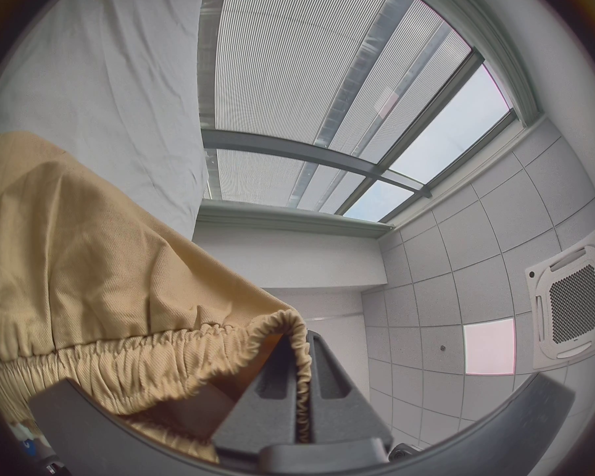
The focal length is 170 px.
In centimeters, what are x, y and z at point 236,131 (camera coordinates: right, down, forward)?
(-49.7, -87.1, 121.5)

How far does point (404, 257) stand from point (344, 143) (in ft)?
6.059

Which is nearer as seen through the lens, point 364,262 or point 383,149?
point 383,149

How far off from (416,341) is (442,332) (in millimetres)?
450

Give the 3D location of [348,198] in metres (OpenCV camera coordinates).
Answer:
(0.631, -0.491, 2.042)

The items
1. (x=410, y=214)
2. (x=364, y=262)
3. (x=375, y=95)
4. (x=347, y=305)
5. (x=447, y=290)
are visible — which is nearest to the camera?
(x=375, y=95)

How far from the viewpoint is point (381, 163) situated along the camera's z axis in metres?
1.578

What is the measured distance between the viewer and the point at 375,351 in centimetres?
250.2

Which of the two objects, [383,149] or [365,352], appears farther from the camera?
[365,352]

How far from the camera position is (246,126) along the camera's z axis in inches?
46.75

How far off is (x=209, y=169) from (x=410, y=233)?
263.8 cm

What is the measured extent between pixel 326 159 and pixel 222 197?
45.63 inches

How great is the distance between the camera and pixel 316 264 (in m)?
2.294

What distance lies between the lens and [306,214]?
2.024m

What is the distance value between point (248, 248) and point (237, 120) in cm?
141.6

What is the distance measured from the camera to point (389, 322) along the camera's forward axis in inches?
93.33

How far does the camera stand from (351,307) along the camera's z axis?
296.5 cm

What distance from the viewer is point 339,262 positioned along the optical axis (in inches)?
95.37

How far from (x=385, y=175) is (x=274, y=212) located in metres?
1.274

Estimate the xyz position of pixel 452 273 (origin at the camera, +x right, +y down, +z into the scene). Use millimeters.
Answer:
(1818, 397, 1542)

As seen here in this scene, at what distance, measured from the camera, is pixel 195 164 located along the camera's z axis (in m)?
1.027

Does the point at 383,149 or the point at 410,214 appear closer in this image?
the point at 383,149

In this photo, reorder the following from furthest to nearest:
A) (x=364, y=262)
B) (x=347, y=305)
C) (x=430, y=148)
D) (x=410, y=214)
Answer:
(x=347, y=305) → (x=364, y=262) → (x=410, y=214) → (x=430, y=148)
